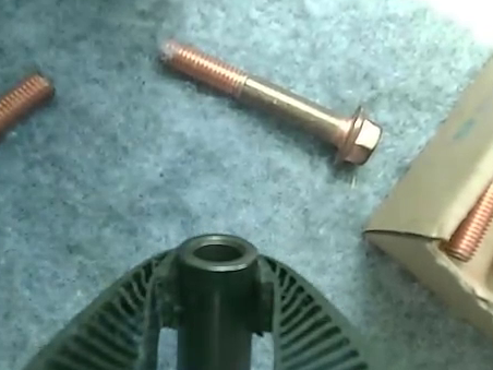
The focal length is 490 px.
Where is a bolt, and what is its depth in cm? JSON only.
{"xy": [269, 104], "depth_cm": 15.8}
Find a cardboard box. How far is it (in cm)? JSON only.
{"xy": [445, 165], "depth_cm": 13.5}
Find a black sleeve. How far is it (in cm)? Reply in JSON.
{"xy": [212, 315], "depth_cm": 11.5}
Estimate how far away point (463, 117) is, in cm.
15.2
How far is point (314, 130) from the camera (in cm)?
15.8
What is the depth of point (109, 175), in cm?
15.8
